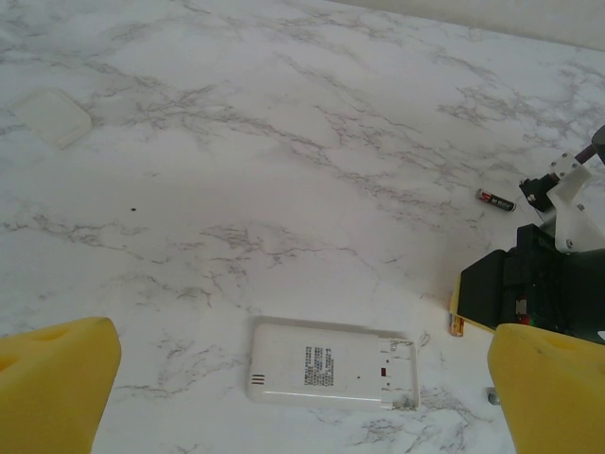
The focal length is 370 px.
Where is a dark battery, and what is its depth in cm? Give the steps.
Pixel: (494, 200)
Opposite edges: (477, 193), (513, 208)
Size in the image = sqrt((513 - 477)^2 + (208 - 193)^2) = 39 px
Physical size: about 4.2 cm
Distance = focal length * physical size / size in the image = 370 * 4.2 / 39 = 39.8 cm
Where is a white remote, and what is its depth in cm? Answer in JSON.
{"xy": [333, 375], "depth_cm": 25.9}
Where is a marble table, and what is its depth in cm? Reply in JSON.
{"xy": [284, 142], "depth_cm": 36.0}
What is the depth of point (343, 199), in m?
0.348
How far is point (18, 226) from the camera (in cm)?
26.8
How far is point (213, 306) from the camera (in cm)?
27.7
